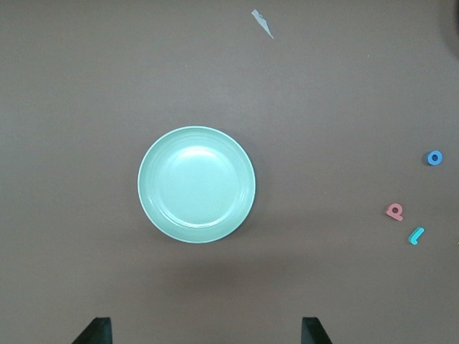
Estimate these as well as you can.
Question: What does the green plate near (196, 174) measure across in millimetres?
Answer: 196 mm.

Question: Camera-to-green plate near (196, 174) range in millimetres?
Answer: 557 mm.

